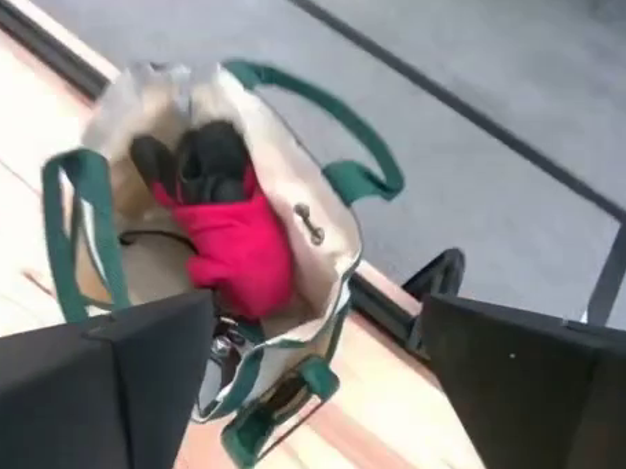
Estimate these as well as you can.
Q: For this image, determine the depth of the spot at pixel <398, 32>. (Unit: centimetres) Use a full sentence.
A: Looking through the camera, the spot at pixel <398, 32> is about 194.1 cm away.
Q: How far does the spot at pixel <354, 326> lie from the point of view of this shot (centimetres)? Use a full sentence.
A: The spot at pixel <354, 326> lies at roughly 36.6 cm from the camera.
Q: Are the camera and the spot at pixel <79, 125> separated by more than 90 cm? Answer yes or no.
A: no
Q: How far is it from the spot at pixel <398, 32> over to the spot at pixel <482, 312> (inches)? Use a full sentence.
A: A string stretched from the spot at pixel <398, 32> to the spot at pixel <482, 312> would measure 81.8 in.
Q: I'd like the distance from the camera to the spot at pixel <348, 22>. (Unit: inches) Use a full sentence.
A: Measured from the camera, the spot at pixel <348, 22> is 74.4 in away.
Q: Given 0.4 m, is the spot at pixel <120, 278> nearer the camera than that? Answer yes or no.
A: yes
